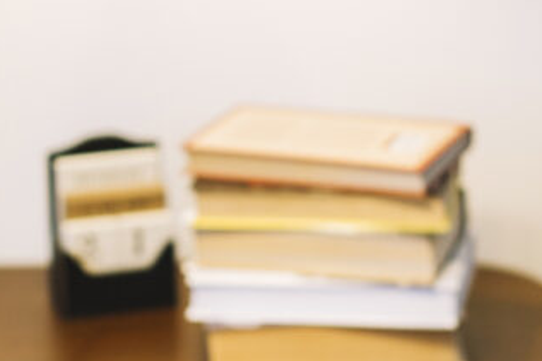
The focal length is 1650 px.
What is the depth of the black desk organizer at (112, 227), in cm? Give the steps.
Edge pixels: (111, 134), (111, 315)
Real size ≈ 19.9 cm
Size in the image = 315 - 134 = 181 px
Distance = focal length * real size / size in the image = 1650 * 19.9 / 181 = 181.4 cm
